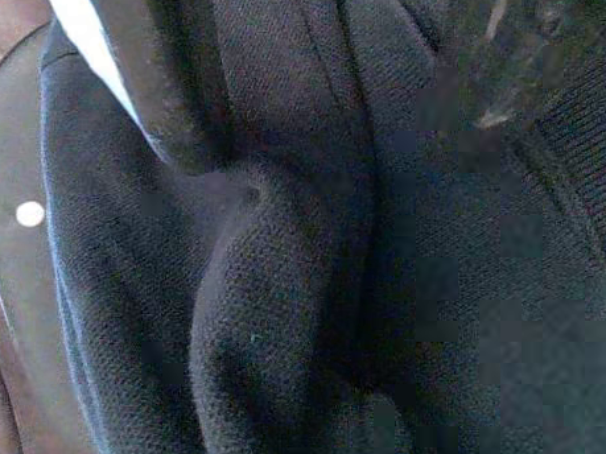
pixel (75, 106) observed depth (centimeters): 11
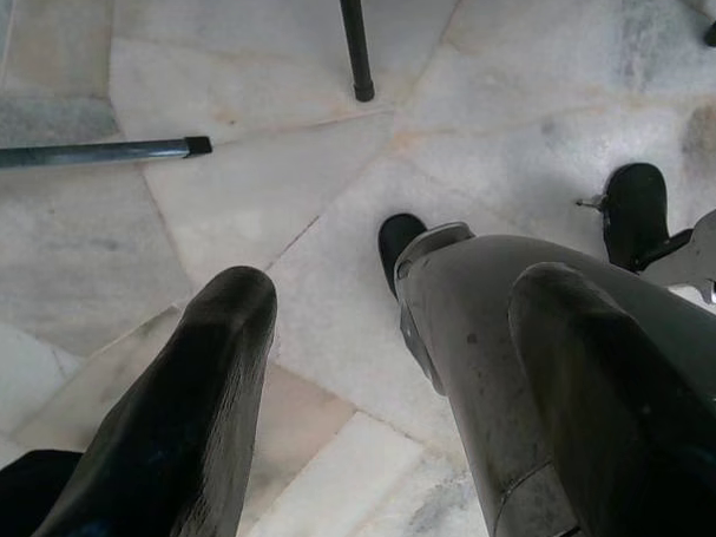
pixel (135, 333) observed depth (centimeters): 61
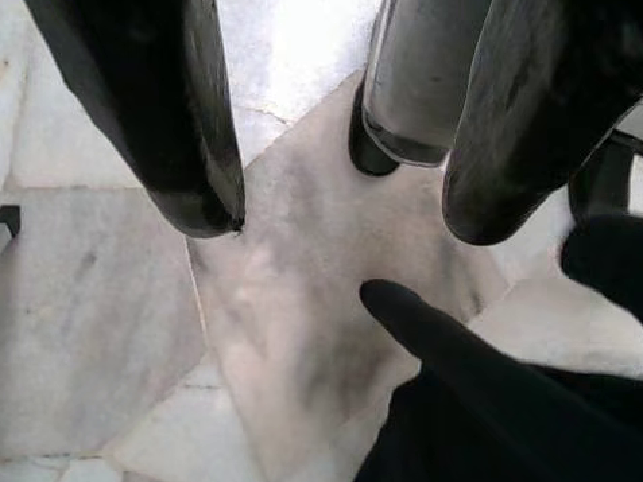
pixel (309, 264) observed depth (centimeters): 61
